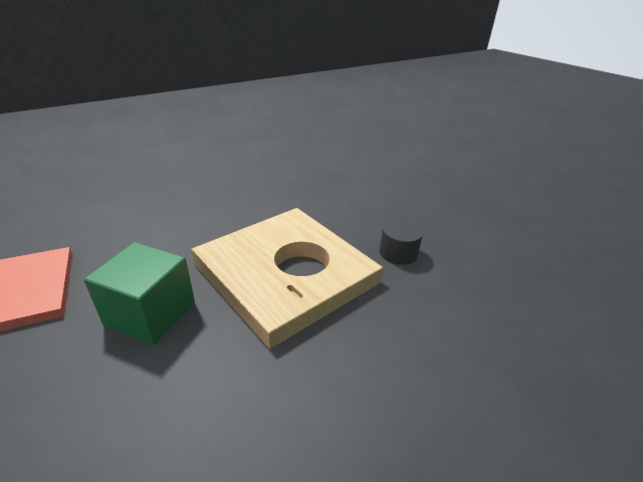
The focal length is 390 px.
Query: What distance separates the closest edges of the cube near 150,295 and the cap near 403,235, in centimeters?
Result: Approx. 14.0 cm.
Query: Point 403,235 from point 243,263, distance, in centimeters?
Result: Approx. 11.7 cm.
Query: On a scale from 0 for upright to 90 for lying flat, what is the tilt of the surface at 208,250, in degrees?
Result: Approx. 90°.
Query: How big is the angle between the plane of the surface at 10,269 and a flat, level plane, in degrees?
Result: Approx. 0°.
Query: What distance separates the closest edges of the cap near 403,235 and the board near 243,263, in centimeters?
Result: Approx. 2.1 cm.
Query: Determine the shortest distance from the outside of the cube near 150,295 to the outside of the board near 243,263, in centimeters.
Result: Approx. 1.7 cm.
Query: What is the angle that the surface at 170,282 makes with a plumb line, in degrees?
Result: Approx. 0°.
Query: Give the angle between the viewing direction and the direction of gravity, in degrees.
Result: Approx. 54°.
